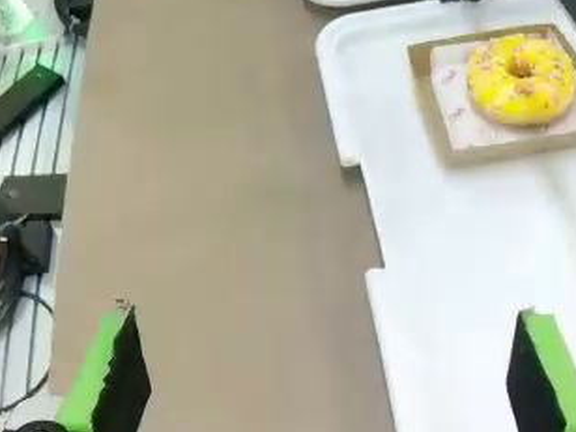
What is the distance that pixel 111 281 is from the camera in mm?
520

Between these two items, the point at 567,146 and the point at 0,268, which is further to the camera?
the point at 0,268

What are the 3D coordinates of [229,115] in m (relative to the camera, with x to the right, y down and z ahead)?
(-0.053, -0.091, 0.607)

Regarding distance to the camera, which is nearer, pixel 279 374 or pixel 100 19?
pixel 279 374

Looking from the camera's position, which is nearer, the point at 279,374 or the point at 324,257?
the point at 279,374

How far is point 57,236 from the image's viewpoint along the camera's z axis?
0.734 metres

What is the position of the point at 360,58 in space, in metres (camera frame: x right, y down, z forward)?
(0.066, -0.142, 0.602)

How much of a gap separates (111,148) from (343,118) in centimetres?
21.6

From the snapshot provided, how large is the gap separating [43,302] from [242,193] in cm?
28.4

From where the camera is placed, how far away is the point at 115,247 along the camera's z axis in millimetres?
540

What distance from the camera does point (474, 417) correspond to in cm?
40.7

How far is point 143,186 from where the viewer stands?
57.3 cm

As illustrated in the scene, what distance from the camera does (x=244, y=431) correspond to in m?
0.435

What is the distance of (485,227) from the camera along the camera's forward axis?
48.7 centimetres

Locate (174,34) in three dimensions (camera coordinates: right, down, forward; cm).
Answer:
(-12.0, -18.9, 68.8)

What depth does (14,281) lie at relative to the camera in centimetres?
69.3

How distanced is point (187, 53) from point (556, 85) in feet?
1.184

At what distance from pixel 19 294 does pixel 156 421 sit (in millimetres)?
322

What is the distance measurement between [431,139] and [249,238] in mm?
167

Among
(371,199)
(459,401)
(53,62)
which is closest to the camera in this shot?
(459,401)

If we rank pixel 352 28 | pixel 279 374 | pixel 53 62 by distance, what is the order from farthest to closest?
pixel 53 62, pixel 352 28, pixel 279 374

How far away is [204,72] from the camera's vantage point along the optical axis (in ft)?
2.122

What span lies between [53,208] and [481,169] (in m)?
0.478
